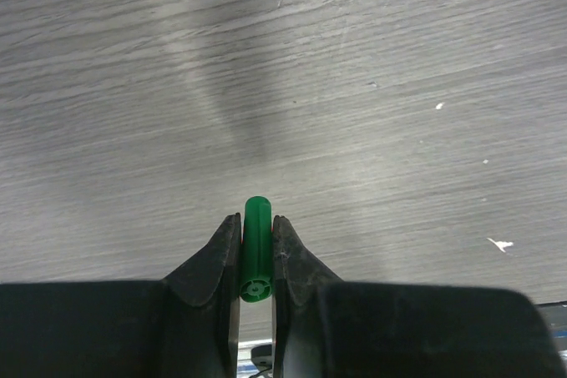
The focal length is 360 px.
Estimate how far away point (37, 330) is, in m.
0.031
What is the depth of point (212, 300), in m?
0.063
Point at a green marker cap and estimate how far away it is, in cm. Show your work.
Location: (257, 241)
Edges: (256, 196), (256, 302)
Size in the image = 302 - 196 = 106 px
Physical size ~ 4.1 cm
Depth = focal length * physical size / size in the image = 360 * 4.1 / 106 = 13.9 cm
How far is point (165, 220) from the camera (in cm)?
19.3
